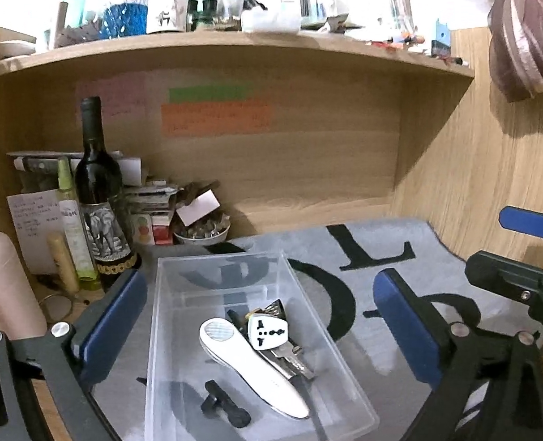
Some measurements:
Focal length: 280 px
Input: Which has the larger depth value, the green spray bottle @ (73, 226) or the surface at (442, 98)? Use a full sentence.
Output: In terms of distance to the camera, between the green spray bottle @ (73, 226) and the surface at (442, 98) the larger belongs to the surface at (442, 98).
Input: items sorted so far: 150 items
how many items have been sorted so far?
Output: 150 items
Input: Identify whichever of the small bowl @ (203, 232) and the point @ (267, 332) lies farther from the camera. Use a full sentence.
Output: In terms of distance to the camera, between the small bowl @ (203, 232) and the point @ (267, 332) the larger belongs to the small bowl.
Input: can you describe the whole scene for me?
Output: a see-through bin holding a long white object, a small black item and some other bits sits on a grey cloth printed with big black letters. to the left are a dark bottle, a slim greenish bottle and a pile of papers and small things by a bowl. a curved wooden shelf full of odds and ends runs across the top, and dark gripper parts with blue-grey pads show at both sides.
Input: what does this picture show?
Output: a clear plastic bin with a few small items in it sits on a grey cloth with black lettering, in front of a wooden shelf and some bottles, with dark gripper parts at the edges.
